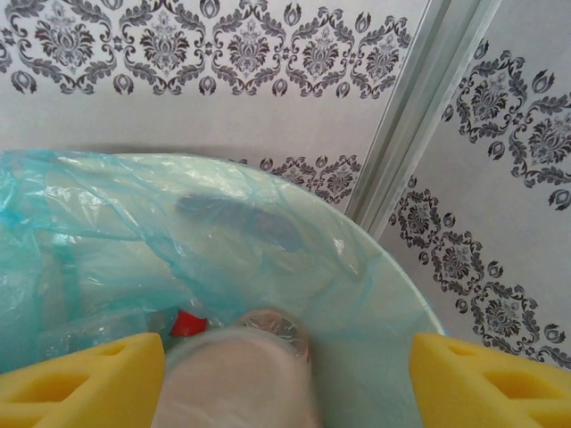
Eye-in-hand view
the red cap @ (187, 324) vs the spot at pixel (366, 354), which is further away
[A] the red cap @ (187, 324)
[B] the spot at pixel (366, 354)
[A]
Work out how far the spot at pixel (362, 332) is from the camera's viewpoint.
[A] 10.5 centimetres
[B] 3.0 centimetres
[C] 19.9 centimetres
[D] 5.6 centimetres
[C]
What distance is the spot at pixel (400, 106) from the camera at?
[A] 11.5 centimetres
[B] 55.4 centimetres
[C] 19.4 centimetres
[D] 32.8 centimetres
[D]
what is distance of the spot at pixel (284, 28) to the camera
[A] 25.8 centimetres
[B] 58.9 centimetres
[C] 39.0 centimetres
[A]
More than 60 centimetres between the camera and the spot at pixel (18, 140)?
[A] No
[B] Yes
[A]
